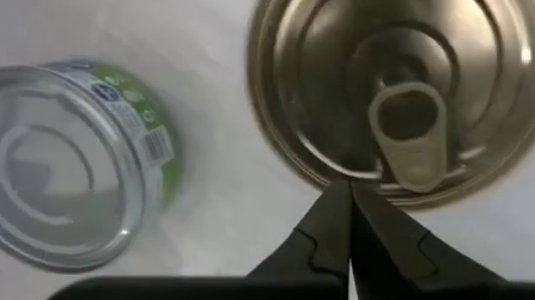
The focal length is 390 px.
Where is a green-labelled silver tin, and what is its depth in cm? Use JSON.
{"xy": [56, 164], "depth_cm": 14.8}
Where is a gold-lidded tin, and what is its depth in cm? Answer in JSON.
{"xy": [409, 55], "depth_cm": 10.8}
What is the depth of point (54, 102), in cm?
14.1
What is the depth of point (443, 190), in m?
0.113
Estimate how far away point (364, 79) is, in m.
0.111
